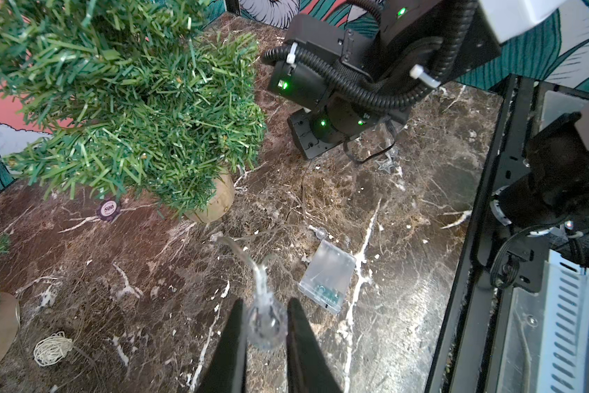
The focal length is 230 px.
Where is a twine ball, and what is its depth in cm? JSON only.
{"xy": [52, 347], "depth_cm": 28.4}
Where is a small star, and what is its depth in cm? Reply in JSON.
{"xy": [385, 163], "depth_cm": 40.0}
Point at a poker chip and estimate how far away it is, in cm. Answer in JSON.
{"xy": [108, 209], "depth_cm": 39.9}
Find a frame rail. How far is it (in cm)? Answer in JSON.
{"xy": [474, 229], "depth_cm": 33.4}
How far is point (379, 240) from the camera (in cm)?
33.9
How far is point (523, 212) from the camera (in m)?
0.30
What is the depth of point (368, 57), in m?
0.21
